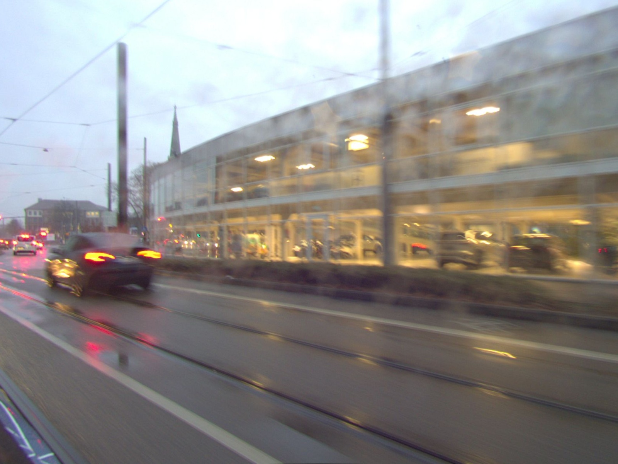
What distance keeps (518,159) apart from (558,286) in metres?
3.71

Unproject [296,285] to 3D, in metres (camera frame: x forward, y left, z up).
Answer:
(10.96, 0.37, -1.48)

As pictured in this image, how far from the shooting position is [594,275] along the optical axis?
12153 mm

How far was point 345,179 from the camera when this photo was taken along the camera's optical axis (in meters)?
15.8

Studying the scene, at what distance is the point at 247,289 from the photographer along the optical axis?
1196 cm

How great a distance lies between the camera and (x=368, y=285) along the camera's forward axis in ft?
31.4

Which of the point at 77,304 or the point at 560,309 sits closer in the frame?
the point at 560,309

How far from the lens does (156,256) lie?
9541 mm

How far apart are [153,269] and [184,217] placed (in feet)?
58.1

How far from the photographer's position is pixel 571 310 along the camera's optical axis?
721 cm

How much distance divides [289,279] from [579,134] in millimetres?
8816

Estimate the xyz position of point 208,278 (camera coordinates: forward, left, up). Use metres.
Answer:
(13.58, 3.49, -1.60)

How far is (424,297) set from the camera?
27.1 feet

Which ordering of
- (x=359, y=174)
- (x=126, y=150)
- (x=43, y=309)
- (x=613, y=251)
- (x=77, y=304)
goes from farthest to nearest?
(x=126, y=150)
(x=359, y=174)
(x=613, y=251)
(x=77, y=304)
(x=43, y=309)

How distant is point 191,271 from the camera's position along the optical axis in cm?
1535

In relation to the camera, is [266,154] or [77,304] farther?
[266,154]

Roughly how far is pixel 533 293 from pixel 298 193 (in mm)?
11609

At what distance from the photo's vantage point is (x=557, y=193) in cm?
1148

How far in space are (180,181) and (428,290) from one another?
25.9 meters

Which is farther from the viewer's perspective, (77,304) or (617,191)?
(617,191)

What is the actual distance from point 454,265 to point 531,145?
564cm

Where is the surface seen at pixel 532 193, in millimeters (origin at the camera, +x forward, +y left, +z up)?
(11997, -7064, 1175)

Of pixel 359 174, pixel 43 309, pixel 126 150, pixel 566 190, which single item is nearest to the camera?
pixel 43 309
